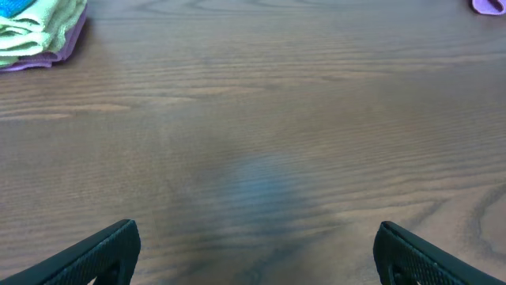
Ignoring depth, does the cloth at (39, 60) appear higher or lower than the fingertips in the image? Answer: higher
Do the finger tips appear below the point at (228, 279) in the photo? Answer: no
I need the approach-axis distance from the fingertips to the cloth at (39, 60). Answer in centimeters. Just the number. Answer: 25.2
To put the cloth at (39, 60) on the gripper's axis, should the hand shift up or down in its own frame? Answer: up
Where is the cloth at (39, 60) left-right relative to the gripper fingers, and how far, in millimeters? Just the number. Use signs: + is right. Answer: -263
